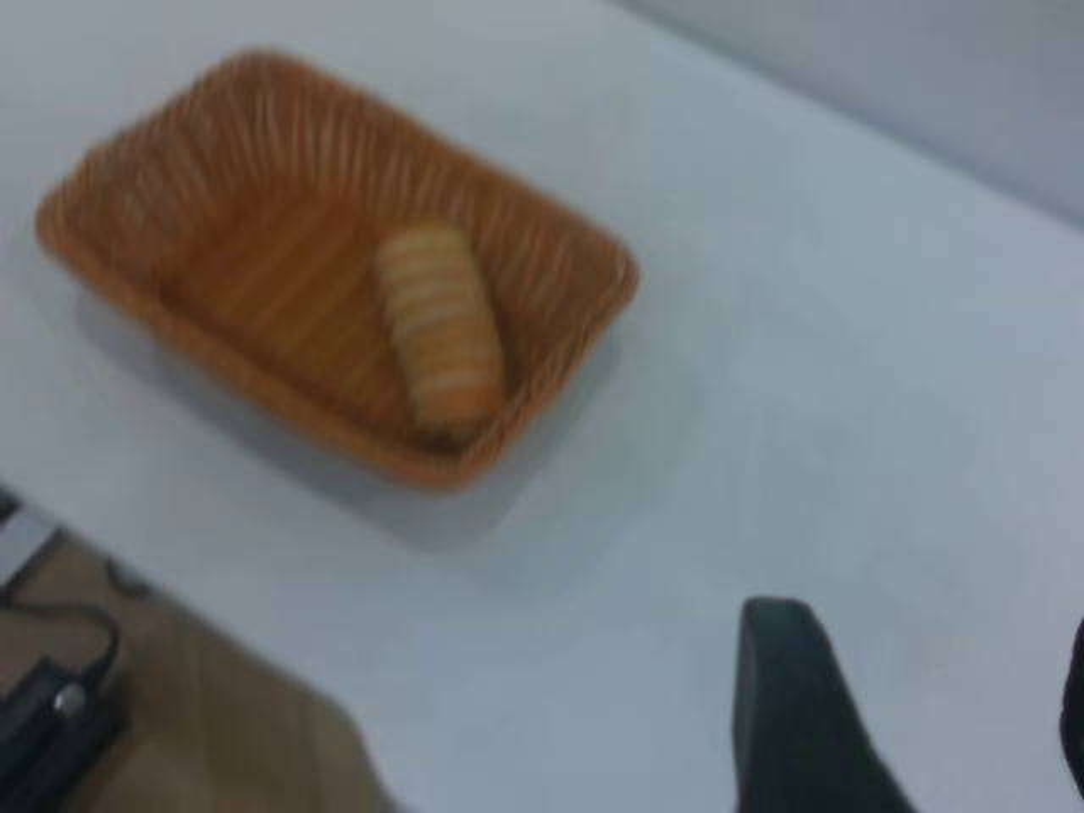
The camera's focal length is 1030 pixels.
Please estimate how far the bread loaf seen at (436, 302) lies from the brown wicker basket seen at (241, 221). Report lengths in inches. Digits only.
6.4
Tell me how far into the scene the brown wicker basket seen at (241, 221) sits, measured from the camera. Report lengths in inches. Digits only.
26.4
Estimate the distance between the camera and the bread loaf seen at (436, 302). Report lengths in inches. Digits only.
23.5
